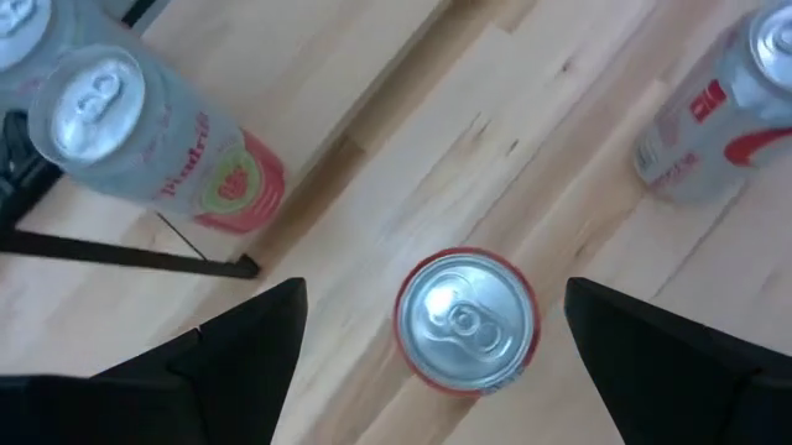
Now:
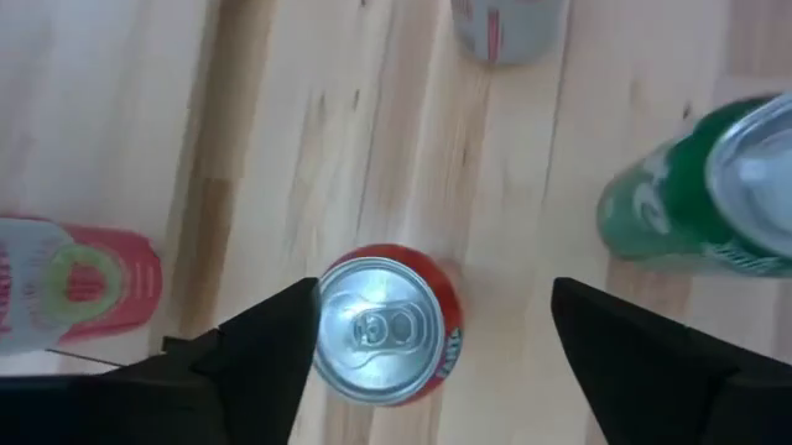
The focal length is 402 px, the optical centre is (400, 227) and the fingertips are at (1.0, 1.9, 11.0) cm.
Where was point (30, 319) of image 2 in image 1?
[190, 193]
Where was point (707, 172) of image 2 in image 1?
out of view
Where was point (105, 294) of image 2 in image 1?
[240, 200]
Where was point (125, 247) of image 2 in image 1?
[269, 168]
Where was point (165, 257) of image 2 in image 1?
[287, 189]
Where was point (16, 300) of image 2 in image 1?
[192, 176]
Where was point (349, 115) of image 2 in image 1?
[499, 157]
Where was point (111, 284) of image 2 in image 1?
[248, 194]
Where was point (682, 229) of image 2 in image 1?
out of view
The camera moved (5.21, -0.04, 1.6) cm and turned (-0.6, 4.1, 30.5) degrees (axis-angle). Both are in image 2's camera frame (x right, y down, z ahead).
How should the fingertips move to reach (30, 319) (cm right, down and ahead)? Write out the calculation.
Match in image 1: (190, 193)
Lens distortion: small
Corrected for the turn = (190, 193) rotated by (0.6, -4.1, -30.5) degrees = (165, 311)
Shift in x = 165 - 30 = 135 px
Pixels from centre = 165 - 400 = -235 px
Depth = (focal length * move right - pixels from centre * move ahead) / shift = (402 * 5.21 - (-235) * 1.6) / 135 = (2094.42 - (-376)) / 135 = 2470.42 / 135 = 18.3 cm
Right of the camera: about -17.1 cm
Down from the camera: about 4.3 cm
Offset = (right, down, depth) - fingertips = (-17.1, 4.3, 18.3) - (1.0, 1.9, 11.0) = (-18.1, 2.4, 7.3) cm
Between the fingers? no
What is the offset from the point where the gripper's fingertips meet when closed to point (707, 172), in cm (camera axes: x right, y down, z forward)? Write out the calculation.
Match in image 1: out of view, so can't triangulate
Depth by eye: about 13.0 cm
Right of the camera: about 10.1 cm
Down from the camera: about -1.8 cm
Offset = (right, down, depth) - fingertips = (10.1, -1.8, 13.0) - (1.0, 1.9, 11.0) = (9.1, -3.7, 2.0) cm
Between the fingers? no
